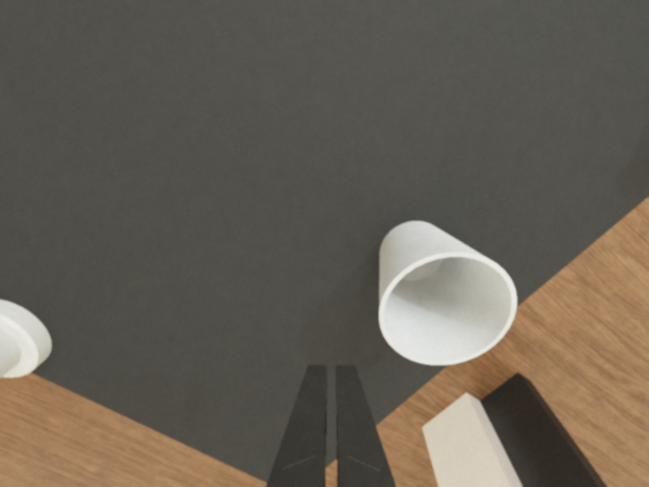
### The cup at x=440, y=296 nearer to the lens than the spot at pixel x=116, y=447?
yes

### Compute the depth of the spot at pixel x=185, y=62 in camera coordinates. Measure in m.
0.237m

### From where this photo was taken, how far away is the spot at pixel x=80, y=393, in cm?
37.6cm

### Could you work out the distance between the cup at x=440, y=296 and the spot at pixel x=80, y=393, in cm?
42.6cm

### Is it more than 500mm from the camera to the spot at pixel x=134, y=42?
no

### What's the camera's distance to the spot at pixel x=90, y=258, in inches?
12.0in

